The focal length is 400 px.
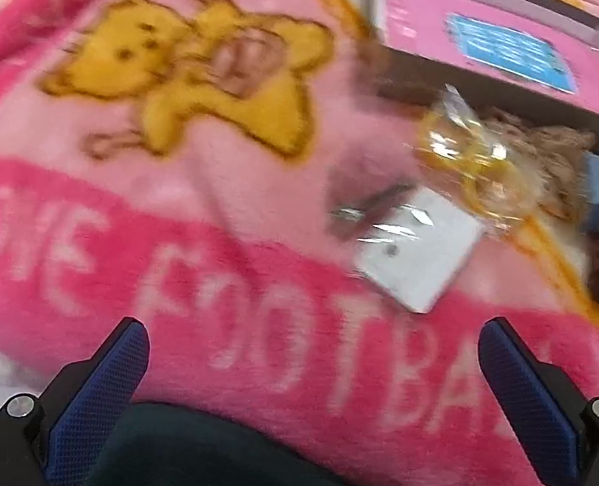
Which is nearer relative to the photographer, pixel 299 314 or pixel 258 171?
pixel 299 314

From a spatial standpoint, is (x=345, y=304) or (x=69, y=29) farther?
(x=69, y=29)

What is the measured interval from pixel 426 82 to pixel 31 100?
267 mm

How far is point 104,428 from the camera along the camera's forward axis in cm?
8.2

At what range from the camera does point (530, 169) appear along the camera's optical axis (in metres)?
0.204

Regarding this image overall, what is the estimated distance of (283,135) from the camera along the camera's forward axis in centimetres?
22.1

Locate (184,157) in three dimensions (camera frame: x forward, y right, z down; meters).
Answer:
(0.216, -0.065, -0.047)

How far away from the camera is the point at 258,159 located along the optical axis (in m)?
0.207

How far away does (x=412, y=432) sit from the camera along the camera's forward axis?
0.160 m

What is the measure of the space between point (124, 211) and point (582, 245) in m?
0.270

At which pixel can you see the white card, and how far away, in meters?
(419,246), 0.187 meters

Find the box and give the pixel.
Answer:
(527, 84)

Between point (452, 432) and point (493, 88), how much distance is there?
20.6 cm

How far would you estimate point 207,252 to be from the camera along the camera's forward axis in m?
0.187

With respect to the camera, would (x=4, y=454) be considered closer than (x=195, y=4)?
Yes

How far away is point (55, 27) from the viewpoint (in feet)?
0.890

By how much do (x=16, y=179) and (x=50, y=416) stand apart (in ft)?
0.599

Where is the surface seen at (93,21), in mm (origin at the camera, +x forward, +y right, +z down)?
(276, -181, -187)

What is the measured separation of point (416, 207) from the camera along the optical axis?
19.8cm
